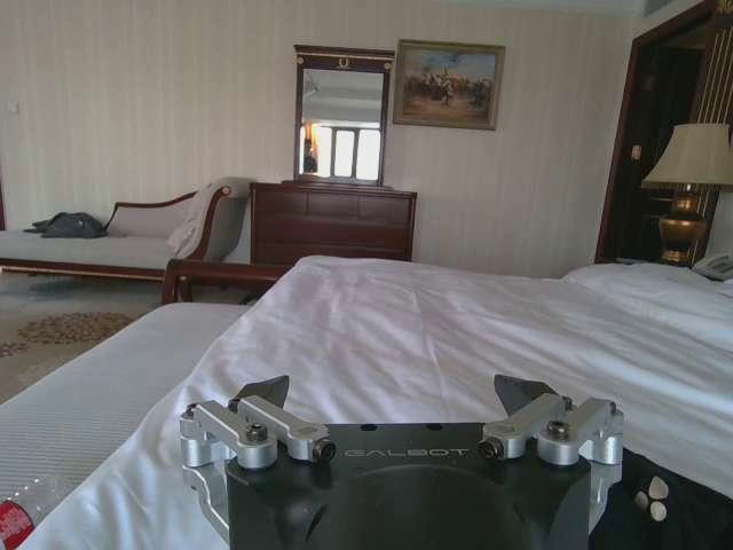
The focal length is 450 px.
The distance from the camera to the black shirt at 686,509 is 1.2 feet.
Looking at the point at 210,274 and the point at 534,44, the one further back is the point at 534,44.
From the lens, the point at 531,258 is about 12.1 feet away.
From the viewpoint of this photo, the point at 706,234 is 8.1 feet away.
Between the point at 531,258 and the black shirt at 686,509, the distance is 11.5 feet.
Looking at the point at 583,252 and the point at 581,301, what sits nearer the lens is the point at 581,301.
